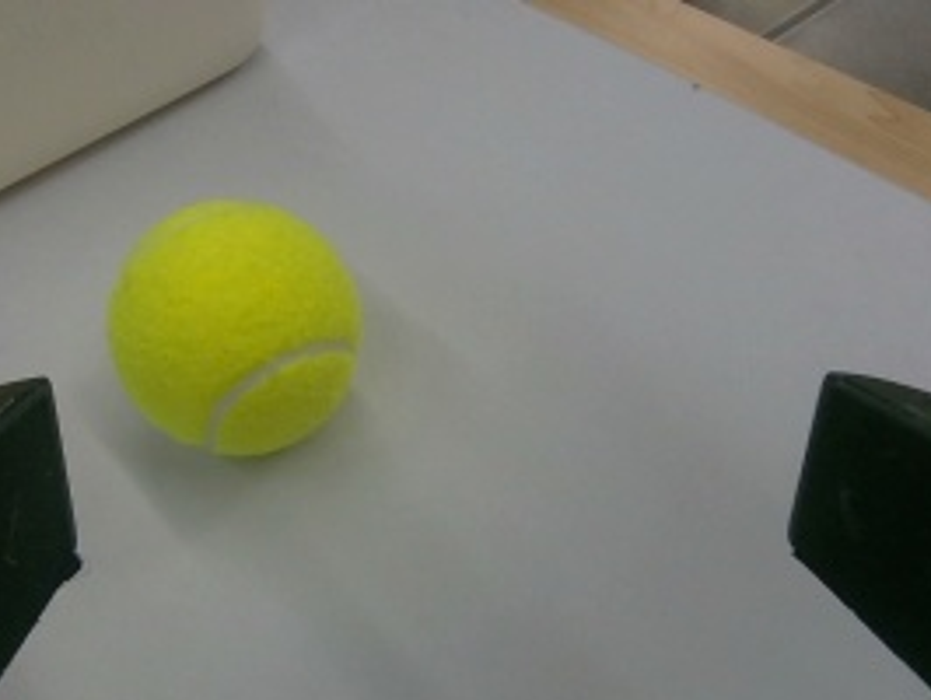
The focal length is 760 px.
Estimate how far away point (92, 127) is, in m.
0.286
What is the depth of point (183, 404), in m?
0.183
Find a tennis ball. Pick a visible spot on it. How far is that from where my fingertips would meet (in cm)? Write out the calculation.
Where the fingertips would meet: pixel (437, 464), depth: about 11.2 cm
Tennis ball: pixel (236, 306), depth: about 17.4 cm
Ahead = object depth - fingertip depth = 17.4 - 11.2 = 6.2 cm
Right of the fingertips: about -4.1 cm
Down from the fingertips: about -3.2 cm
Total distance = sqrt(ahead^2 + right^2 + down^2) = sqrt(6.2^2 + (-4.1)^2 + (-3.2)^2) = 8.1 cm
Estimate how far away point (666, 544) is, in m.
0.209
